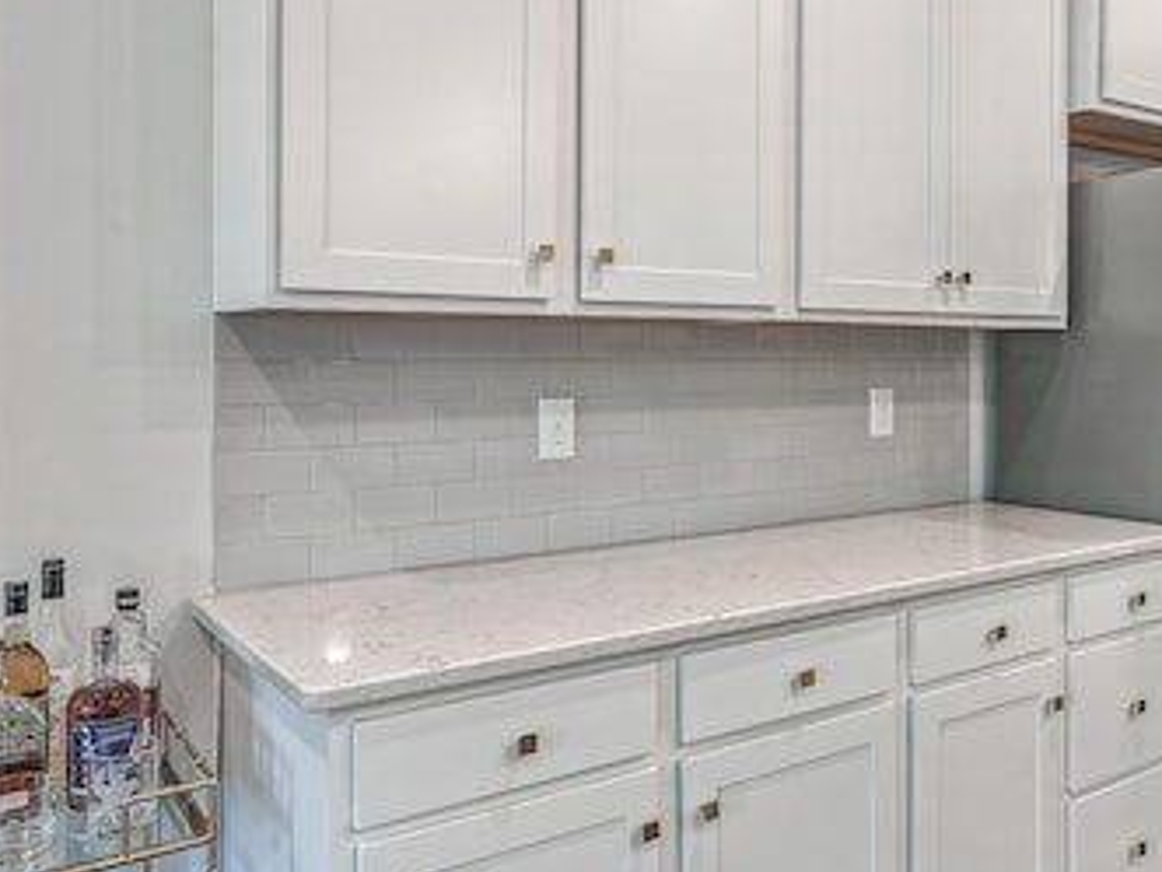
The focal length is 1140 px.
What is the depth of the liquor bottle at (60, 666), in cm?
171.3
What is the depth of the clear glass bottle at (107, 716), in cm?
154.9
